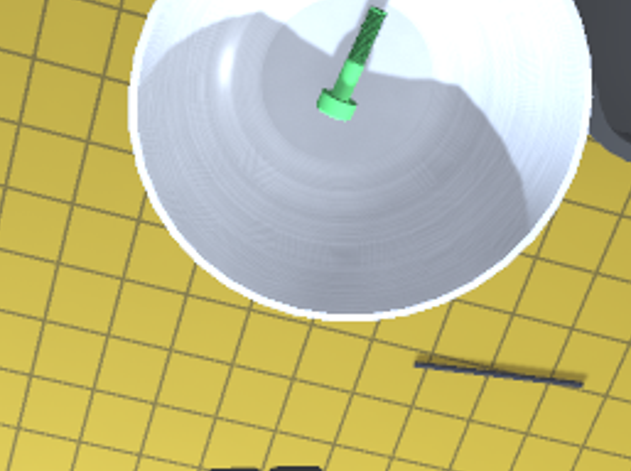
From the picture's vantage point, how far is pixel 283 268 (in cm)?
40.8

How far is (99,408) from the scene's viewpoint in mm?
468

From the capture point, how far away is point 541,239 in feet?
1.484

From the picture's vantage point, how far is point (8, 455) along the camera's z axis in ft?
1.556

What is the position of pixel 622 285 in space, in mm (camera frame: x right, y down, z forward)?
(136, 22, 464)

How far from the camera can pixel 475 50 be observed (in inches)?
15.96

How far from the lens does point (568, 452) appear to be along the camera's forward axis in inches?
19.58

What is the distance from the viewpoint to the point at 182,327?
0.455m

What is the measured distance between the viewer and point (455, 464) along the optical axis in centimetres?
49.5
